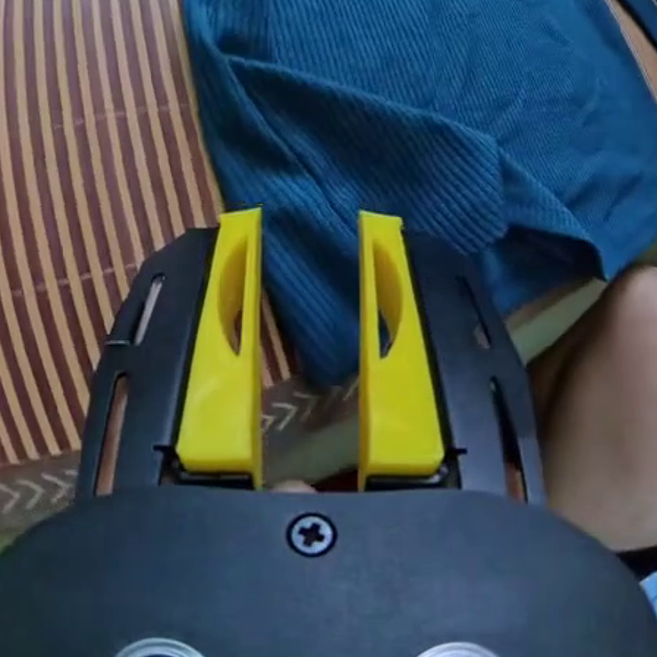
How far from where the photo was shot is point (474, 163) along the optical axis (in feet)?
0.633

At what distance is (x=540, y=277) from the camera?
0.823ft

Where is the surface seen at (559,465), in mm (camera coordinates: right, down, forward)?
(217, 140, 361)

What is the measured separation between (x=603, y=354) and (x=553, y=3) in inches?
13.10

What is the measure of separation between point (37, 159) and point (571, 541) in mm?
201

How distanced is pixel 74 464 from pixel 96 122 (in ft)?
0.477

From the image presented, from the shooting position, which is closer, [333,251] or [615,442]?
[333,251]

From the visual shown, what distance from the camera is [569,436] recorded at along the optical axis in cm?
35.6

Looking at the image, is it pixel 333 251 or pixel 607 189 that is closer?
pixel 333 251

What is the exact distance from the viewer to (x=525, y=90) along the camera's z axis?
25.0 centimetres

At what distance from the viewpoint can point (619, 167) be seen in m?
0.300

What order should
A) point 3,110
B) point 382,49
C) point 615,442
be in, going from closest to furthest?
point 3,110 → point 382,49 → point 615,442

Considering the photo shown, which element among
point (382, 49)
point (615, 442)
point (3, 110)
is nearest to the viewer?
point (3, 110)

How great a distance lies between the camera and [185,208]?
162mm

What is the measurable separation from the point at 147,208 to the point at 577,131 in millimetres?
323

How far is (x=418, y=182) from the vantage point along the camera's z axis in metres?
0.193

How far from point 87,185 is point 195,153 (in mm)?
49

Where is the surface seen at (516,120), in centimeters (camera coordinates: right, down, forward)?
(13.4, -13.5, 24.3)

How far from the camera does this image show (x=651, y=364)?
11.75 inches

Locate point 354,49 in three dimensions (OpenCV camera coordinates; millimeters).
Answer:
(17, -149, 189)

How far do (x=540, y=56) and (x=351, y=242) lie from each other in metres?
0.256

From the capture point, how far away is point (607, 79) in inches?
12.05

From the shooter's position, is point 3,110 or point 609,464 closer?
point 3,110
